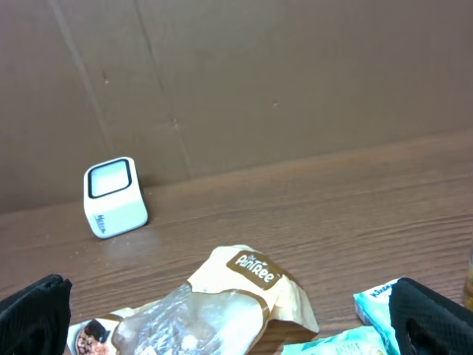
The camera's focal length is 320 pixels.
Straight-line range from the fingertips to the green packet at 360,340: 18.8cm.
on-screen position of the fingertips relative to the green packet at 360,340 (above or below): Above.
